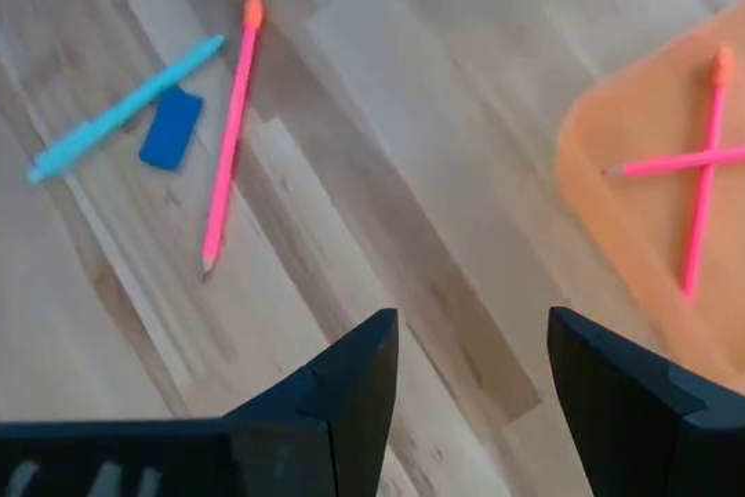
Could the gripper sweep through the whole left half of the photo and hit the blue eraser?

Yes.

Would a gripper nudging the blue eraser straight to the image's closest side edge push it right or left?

Left.

